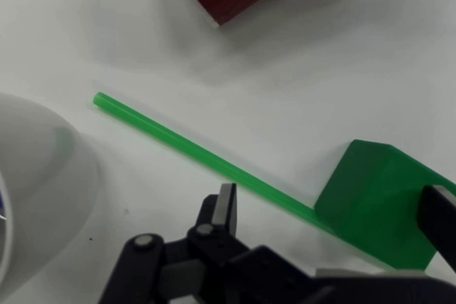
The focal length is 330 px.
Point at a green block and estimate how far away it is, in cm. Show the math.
Position in the image: (365, 207)
Opposite edges: (362, 250), (416, 160)
Size in pixels = √((416 - 362)² + (250 - 160)²) = 105 px
Actual size ≈ 5.0 cm
Distance = focal length × actual size / size in pixels = 330 × 5.0 / 105 = 15.7 cm
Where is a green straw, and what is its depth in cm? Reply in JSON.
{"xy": [115, 108], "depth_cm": 18.9}
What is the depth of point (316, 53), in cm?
19.6
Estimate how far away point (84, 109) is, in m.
0.192
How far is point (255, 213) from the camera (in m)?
0.206
